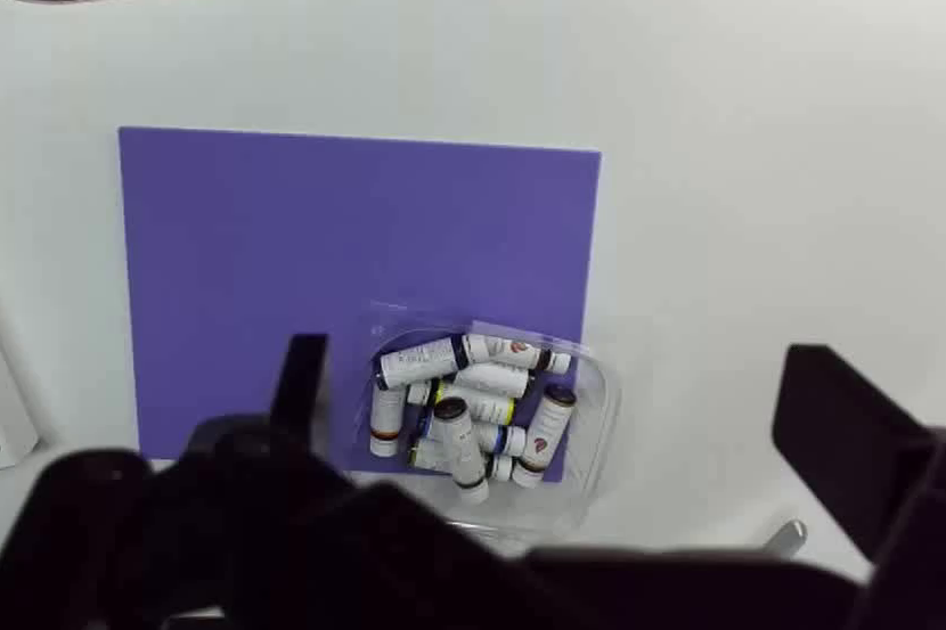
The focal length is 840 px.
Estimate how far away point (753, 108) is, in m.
0.549
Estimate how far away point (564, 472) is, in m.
0.643
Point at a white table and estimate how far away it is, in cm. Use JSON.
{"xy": [808, 146], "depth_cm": 55.7}
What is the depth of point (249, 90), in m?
0.552
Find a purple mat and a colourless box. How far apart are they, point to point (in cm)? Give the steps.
Purple mat: at (352, 225), depth ≈ 58.2 cm
Colourless box: at (602, 418), depth ≈ 62.7 cm
Gap across the image ≈ 23.3 cm
Depth gap = 62.7 - 58.2 = 4.5 cm
Total distance = sqrt(gap across the image^2 + depth gap^2) = sqrt(23.3^2 + 4.5^2) = 23.7 cm
